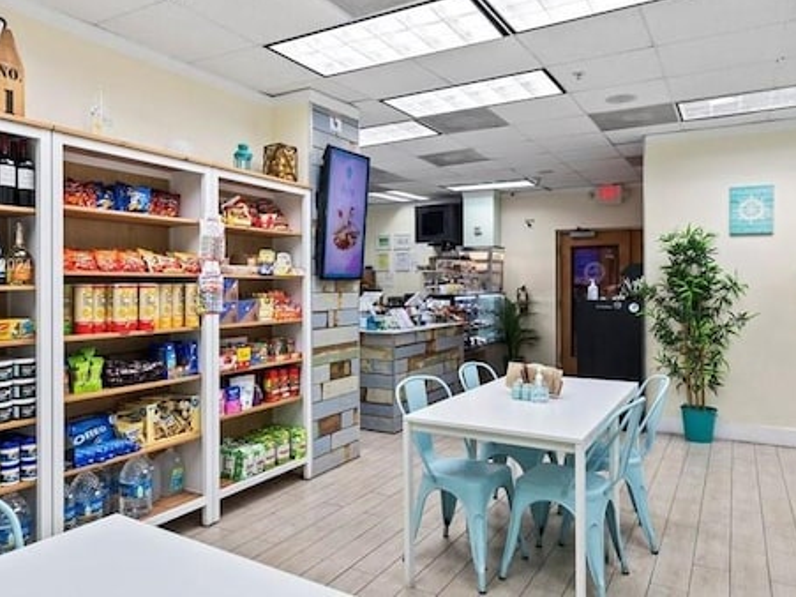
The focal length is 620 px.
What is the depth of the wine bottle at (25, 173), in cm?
274.0
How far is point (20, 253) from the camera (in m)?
2.754
